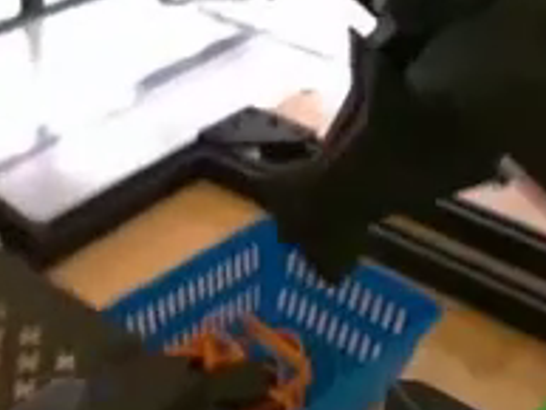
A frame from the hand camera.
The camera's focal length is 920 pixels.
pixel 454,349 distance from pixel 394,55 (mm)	245
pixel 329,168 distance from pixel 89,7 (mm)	2874
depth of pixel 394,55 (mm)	317
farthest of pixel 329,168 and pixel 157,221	pixel 157,221
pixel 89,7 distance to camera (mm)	3045
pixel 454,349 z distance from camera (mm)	516
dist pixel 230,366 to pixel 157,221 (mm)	176
